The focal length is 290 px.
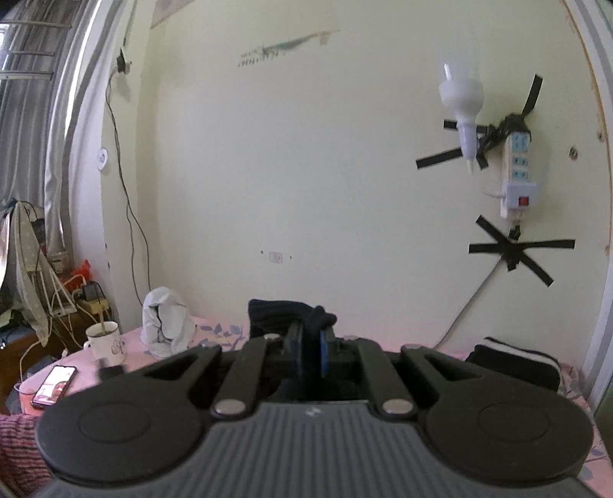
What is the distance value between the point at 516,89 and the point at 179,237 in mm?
965

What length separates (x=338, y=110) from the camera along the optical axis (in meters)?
0.542

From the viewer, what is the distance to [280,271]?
0.696 metres

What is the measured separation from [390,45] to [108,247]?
3.465ft

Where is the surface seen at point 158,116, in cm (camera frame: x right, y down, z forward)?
(-54.1, -49.8, 77.9)

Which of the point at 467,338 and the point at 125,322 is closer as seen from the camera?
the point at 467,338

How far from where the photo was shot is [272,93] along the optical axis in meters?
0.594

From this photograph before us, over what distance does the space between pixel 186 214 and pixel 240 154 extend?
0.884 ft

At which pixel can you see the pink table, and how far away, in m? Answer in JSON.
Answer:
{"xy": [215, 331], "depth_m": 0.813}

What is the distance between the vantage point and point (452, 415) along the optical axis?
5.0 centimetres

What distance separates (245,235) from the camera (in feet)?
2.346

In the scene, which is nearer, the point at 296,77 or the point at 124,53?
the point at 296,77

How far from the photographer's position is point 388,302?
599mm

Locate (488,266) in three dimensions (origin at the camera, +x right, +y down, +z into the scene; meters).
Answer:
(0.342, 0.009, 0.489)

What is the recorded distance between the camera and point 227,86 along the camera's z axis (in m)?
0.644

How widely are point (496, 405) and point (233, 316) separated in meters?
0.818

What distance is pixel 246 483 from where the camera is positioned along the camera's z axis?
0.035 meters

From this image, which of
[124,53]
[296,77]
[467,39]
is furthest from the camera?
[124,53]
